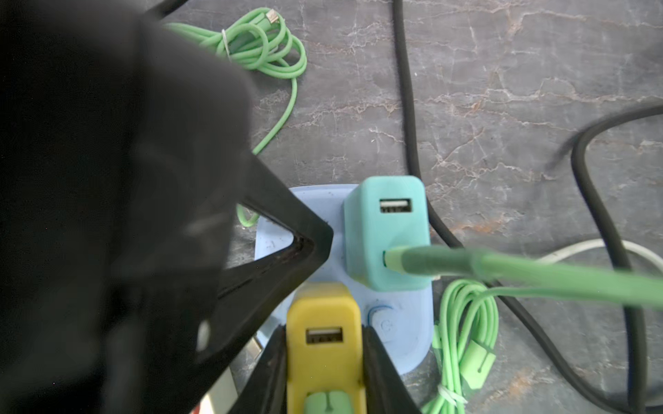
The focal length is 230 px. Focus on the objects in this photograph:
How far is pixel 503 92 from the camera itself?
0.187 metres

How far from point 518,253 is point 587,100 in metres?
0.139

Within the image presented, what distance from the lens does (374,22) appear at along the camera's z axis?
18.6 centimetres

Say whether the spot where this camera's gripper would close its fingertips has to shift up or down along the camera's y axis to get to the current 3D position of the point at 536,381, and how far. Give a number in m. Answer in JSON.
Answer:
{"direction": "down", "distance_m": 0.060}

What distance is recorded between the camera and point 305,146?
0.167m

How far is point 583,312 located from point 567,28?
8.63 inches

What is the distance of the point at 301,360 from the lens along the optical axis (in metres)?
0.075

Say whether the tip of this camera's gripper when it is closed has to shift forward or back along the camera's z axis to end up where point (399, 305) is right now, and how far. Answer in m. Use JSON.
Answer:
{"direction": "forward", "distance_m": 0.028}

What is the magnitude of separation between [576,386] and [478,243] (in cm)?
10.5

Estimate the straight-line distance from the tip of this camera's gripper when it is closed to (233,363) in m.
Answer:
0.085

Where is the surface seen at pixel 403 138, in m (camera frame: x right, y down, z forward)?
(0.059, -0.047, 0.174)

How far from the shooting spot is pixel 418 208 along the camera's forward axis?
87 mm

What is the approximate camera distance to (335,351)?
2.92 inches

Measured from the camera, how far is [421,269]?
0.069 m

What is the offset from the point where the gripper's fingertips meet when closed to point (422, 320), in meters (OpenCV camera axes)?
(0.052, 0.007, 0.030)

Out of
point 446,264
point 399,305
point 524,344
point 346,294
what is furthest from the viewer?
point 524,344

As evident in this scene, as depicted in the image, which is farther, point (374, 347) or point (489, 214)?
point (489, 214)

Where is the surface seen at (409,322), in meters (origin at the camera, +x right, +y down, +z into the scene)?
(0.045, 0.058, 0.123)

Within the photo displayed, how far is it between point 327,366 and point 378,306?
5.7 cm

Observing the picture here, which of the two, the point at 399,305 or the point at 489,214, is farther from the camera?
the point at 489,214

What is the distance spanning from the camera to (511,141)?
0.593 ft

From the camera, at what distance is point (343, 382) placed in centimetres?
7.3

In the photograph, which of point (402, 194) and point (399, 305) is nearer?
point (402, 194)

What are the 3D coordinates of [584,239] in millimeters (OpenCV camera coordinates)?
(196, 24, 174)

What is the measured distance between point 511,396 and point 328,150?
198mm

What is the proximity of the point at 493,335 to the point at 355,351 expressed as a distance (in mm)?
119

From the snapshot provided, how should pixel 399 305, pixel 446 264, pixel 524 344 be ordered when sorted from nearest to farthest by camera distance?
pixel 446 264
pixel 399 305
pixel 524 344
